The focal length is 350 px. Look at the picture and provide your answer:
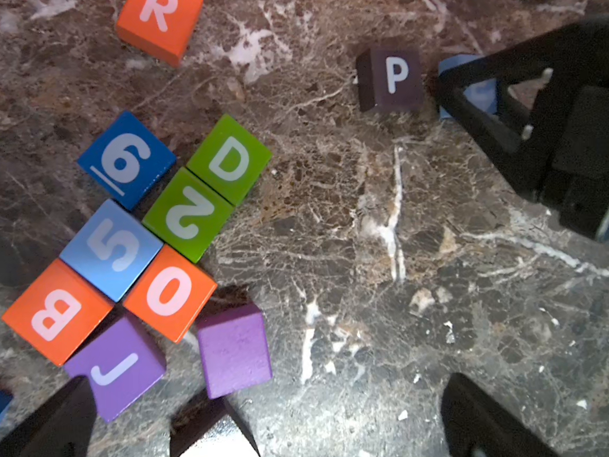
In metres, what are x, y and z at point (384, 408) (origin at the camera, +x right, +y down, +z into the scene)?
(0.042, 0.091, 0.211)

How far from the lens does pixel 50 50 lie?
0.467ft

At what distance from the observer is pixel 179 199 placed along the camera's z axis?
151mm

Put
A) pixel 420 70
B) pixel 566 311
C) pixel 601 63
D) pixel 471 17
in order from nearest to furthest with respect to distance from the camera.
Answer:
pixel 601 63, pixel 420 70, pixel 471 17, pixel 566 311

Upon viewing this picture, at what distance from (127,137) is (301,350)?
5.10 inches

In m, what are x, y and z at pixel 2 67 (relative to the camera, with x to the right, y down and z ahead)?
(-0.132, -0.066, 0.136)

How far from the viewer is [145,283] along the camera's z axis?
14.8 centimetres

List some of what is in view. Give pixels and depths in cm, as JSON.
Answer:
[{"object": "dark cube", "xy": [213, 453], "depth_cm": 16.2}, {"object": "plain purple cube", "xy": [235, 351], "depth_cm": 16.4}]

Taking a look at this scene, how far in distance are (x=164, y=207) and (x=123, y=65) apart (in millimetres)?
68

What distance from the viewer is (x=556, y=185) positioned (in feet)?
0.49

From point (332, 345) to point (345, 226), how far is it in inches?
2.34

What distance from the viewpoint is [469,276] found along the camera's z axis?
0.23 metres

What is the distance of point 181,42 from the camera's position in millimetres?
149

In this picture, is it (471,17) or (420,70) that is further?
(471,17)

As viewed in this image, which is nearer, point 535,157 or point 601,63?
point 601,63

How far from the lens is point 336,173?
0.20 m

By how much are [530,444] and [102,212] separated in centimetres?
14.9

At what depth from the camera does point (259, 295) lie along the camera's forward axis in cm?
18.3
